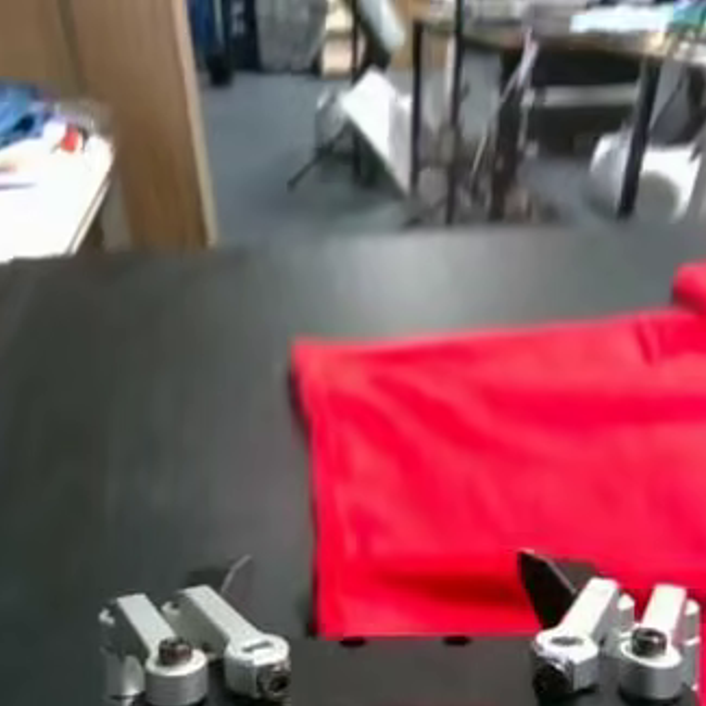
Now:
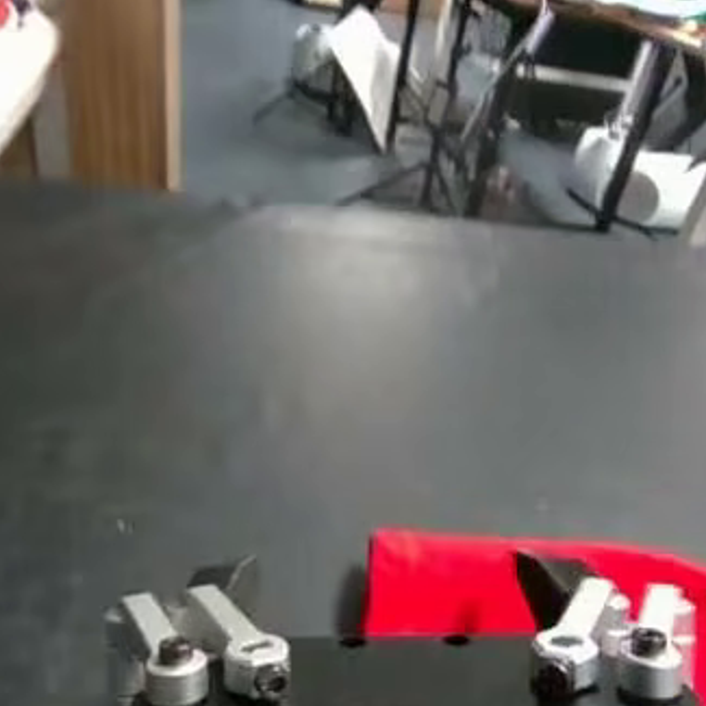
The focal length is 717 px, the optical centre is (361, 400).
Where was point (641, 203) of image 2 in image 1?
[661, 200]
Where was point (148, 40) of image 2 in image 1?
[180, 140]
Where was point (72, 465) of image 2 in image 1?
[157, 409]
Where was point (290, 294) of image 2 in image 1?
[291, 299]
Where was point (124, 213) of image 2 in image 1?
[174, 266]
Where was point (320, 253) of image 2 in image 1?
[313, 270]
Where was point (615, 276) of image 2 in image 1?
[542, 253]
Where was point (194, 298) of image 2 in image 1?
[225, 311]
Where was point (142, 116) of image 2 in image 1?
[183, 200]
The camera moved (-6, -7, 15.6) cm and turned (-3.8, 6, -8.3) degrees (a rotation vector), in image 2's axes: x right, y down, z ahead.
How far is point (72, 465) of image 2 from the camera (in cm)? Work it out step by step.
Same point in image 1: (157, 409)
Lens distortion: small
Corrected for the turn = (157, 409) rotated by (3.8, -6, 8.3) degrees = (77, 325)
Shift in y = 325 - 465 = -140 px
Pixels from centre = 325 - 400 = -75 px
Depth = (focal length * move down - pixels from centre * move ahead) / shift = (717 * (-7) - (-75) * 15.6) / (-140) = (-5019 - (-1170)) / (-140) = -3849 / (-140) = 27.5 cm
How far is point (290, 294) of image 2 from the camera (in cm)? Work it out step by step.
Same point in image 1: (291, 299)
Lens distortion: small
Corrected for the turn = (291, 299) rotated by (3.8, -6, 8.3) degrees = (232, 233)
Shift in y = 233 - 294 = -61 px
Pixels from centre = 233 - 400 = -167 px
Depth = (focal length * move down - pixels from centre * move ahead) / shift = (717 * (-7) - (-167) * 15.6) / (-61) = (-5019 - (-2605.2)) / (-61) = -2413.8 / (-61) = 39.6 cm
